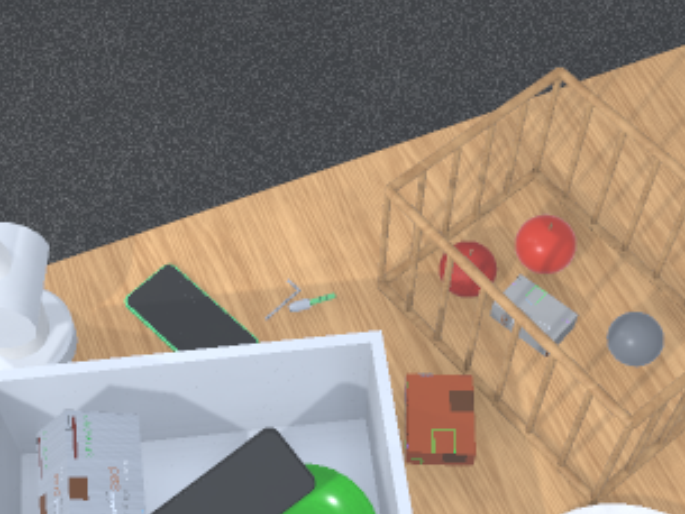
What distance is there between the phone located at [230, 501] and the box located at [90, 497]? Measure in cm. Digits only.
12

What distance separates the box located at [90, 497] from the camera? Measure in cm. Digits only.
110

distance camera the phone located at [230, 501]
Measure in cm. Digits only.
112

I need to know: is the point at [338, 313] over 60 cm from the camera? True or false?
true

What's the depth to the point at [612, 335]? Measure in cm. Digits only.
134

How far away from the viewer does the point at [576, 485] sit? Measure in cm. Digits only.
128

